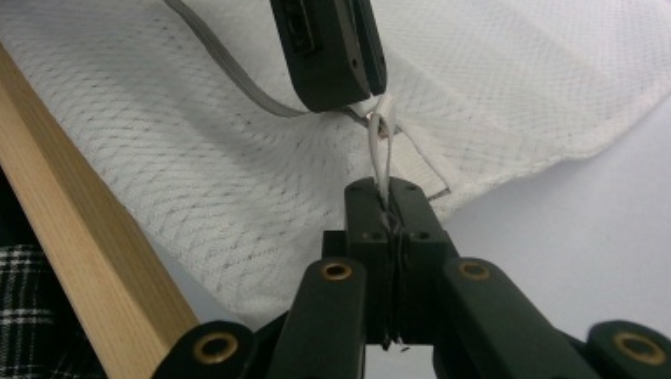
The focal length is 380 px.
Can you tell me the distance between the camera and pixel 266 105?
193 mm

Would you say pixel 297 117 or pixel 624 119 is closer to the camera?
pixel 297 117

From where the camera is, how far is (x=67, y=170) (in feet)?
0.60

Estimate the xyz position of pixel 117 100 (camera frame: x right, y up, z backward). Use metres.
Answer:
(-0.104, 0.043, -0.184)

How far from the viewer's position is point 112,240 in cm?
17.0

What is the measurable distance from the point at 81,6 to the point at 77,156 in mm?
96

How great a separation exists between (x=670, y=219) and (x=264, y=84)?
0.24 m

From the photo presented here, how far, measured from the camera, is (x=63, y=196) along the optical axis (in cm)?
17.7

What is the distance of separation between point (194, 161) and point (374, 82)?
0.317ft

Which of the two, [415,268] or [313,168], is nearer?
[415,268]

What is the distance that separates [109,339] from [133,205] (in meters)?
0.05

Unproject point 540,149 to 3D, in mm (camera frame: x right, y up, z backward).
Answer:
(113, 22, -205)

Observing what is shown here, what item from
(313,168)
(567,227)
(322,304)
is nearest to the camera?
(322,304)

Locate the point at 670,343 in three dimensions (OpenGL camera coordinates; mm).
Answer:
(49, -23, -54)

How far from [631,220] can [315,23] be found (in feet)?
0.68

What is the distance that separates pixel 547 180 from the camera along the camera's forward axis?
0.679ft

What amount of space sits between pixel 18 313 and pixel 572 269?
0.28 metres

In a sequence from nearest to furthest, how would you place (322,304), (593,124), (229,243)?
(322,304) < (229,243) < (593,124)

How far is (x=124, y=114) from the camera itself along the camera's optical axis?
0.18m

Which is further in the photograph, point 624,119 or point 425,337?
point 624,119

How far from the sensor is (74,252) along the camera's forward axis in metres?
0.17

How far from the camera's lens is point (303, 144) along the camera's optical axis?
6.71 inches

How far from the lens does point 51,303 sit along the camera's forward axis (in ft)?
0.67
